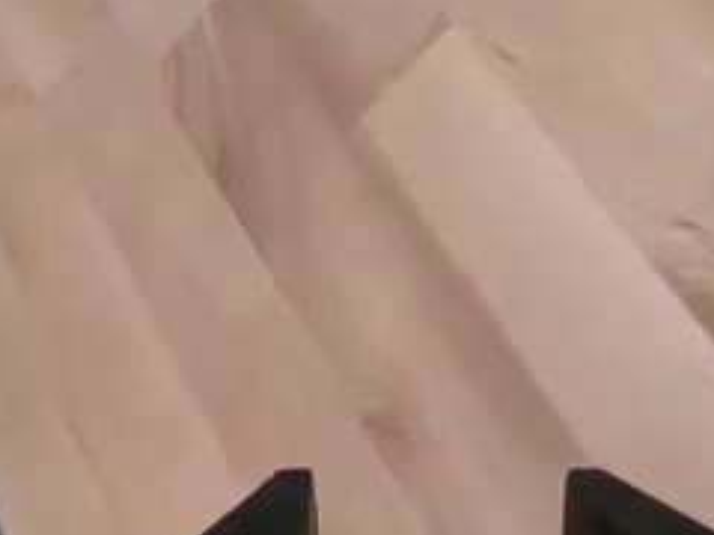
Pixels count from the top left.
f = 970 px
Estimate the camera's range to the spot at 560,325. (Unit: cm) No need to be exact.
Maybe 25 cm.
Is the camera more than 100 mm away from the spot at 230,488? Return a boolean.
true
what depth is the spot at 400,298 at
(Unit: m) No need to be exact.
I'd say 0.28 m.
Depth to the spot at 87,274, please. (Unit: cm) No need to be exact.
35 cm.
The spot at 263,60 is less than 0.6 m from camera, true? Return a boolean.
true
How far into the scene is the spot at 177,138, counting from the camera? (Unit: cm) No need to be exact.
The depth is 34 cm.
